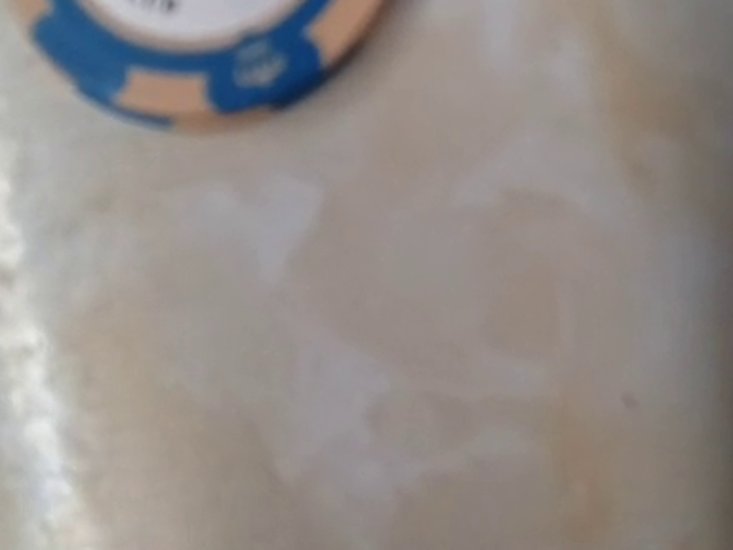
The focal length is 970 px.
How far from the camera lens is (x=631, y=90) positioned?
0.09 meters

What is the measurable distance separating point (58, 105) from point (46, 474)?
0.04 metres

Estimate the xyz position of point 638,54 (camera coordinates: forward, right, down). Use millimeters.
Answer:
(92, 27, -22)

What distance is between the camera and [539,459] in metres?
0.10

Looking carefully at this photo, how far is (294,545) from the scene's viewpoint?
0.315 feet

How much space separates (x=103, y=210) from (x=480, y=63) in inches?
1.57

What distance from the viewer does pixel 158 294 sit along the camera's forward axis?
0.10 metres

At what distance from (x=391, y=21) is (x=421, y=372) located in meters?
0.03

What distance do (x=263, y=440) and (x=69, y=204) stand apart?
0.100 ft

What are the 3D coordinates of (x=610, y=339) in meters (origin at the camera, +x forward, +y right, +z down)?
(0.094, 0.024, 0.006)

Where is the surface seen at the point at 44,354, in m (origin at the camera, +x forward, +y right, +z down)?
(0.096, -0.033, 0.008)

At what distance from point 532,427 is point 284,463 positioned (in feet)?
0.08

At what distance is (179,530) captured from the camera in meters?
0.10

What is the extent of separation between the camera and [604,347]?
3.69 inches

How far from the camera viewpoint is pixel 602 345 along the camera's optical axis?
9.4cm

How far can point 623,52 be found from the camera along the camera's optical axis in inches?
3.62

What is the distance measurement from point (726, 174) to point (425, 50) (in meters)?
0.03

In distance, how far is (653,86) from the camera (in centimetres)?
9.2
